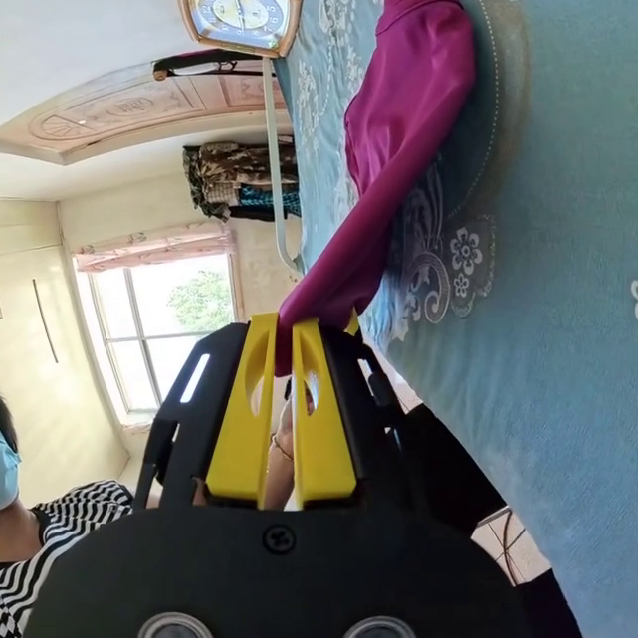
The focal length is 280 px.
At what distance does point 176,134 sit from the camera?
70.17 inches

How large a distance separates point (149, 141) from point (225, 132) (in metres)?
0.652

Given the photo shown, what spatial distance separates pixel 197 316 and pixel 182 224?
130.9 centimetres

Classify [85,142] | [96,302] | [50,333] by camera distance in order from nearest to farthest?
[85,142] → [50,333] → [96,302]

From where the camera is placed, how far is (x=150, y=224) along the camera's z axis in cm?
296.6

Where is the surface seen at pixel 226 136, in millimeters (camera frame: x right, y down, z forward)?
(-766, -1615, 2057)

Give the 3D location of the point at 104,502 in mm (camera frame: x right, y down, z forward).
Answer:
(-349, 311, 311)

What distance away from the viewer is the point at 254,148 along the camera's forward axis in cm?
213.6

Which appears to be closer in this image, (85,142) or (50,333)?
(85,142)

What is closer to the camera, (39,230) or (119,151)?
(119,151)

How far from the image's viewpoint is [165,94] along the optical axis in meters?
1.226

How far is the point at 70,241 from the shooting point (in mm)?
2779

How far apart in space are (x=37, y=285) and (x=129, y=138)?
7.659 ft

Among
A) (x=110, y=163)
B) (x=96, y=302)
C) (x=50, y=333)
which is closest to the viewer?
(x=110, y=163)

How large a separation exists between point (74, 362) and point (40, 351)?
2.292 ft

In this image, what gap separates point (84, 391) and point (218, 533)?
476.7 cm

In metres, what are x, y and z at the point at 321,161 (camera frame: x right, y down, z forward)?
(0.018, -0.422, 0.685)

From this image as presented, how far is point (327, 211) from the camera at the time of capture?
703 millimetres

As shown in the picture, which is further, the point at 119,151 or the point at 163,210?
the point at 163,210

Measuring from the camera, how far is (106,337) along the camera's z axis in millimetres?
3510

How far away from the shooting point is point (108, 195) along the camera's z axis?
106.79 inches

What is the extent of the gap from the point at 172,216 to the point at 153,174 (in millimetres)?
587

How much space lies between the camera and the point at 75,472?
2.562 m
